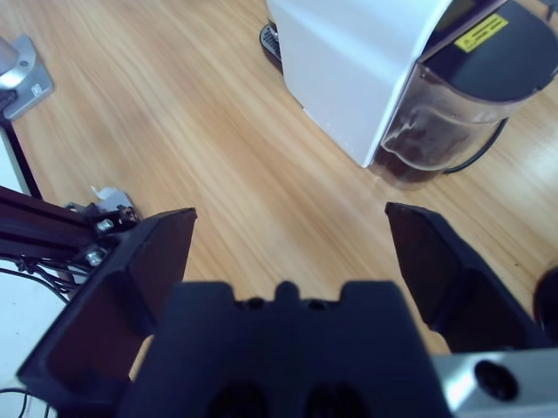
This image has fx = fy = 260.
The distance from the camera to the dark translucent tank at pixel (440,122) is 8.0 inches.
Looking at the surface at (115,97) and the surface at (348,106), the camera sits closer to the surface at (348,106).
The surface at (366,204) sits 13.1 inches from the camera.
